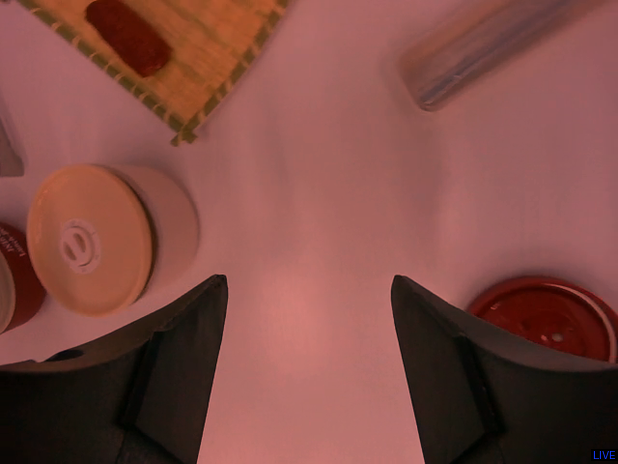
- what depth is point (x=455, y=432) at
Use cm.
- I'd say 8.5 centimeters.
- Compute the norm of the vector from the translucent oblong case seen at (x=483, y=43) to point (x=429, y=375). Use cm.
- That's roughly 24.3 centimeters.
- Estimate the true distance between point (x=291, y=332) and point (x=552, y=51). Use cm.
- Approximately 29.0 centimeters.
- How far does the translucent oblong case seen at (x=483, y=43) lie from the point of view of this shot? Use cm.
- Depth: 25.5 centimeters.
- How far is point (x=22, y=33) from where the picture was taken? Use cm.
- Its depth is about 34.3 centimeters.
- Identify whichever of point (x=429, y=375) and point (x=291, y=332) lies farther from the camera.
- Point (x=291, y=332) sits farther back.
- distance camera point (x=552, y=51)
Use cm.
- That's 25.5 centimeters.
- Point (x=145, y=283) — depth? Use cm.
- Depth: 28.0 centimeters.
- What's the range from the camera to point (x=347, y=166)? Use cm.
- The depth is 29.9 centimeters.
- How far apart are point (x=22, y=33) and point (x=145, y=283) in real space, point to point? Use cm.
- I get 26.9 centimeters.
